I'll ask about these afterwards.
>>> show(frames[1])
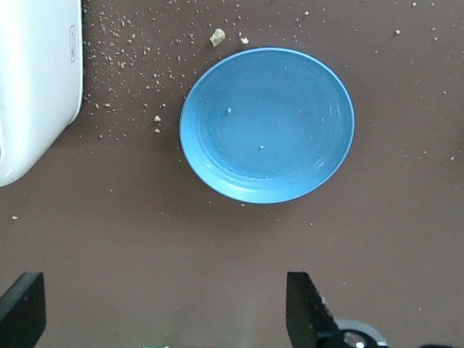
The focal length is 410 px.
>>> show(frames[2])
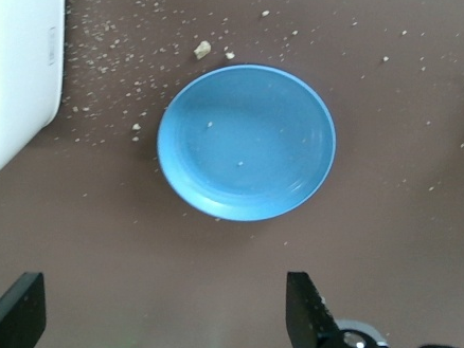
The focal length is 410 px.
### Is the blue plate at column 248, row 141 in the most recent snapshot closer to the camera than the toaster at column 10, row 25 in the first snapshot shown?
No.

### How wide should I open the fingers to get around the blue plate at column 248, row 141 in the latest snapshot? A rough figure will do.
196 millimeters.

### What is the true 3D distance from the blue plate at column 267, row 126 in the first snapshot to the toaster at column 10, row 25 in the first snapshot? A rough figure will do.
299 millimeters.

